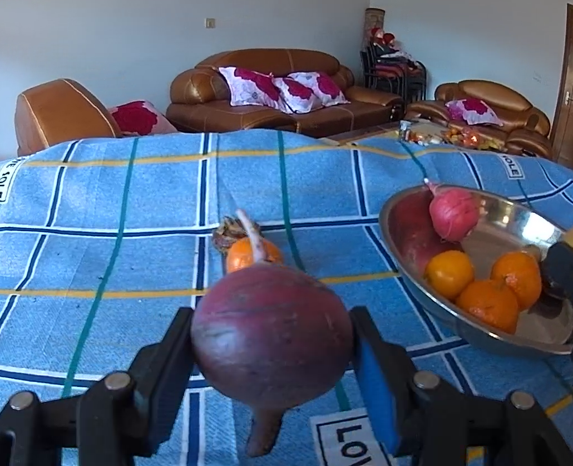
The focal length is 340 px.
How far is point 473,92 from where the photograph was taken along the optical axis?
309.0 cm

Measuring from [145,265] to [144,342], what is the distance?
0.08 meters

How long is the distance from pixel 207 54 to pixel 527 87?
11.347 feet

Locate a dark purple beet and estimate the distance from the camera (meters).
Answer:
(272, 335), 0.090 meters

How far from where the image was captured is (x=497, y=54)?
9.867 feet

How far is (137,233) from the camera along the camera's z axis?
292mm

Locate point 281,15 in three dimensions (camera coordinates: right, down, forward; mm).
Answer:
(-26, -2137, 2863)

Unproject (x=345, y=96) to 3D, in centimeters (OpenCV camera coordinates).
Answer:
(59.4, -136.1, 317.6)

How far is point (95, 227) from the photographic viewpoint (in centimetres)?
28.8

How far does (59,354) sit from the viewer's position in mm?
172

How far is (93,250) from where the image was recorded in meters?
0.27

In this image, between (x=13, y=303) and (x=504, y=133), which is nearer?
(x=13, y=303)

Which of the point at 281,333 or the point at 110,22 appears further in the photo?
the point at 110,22

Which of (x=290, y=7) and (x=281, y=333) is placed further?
(x=290, y=7)

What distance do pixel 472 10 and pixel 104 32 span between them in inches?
152.24

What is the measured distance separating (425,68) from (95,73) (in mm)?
3651

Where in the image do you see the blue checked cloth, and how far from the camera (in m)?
(60, 238), 0.268 m

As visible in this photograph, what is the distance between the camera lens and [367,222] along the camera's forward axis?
0.33m

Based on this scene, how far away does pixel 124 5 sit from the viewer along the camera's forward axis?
71.92 inches
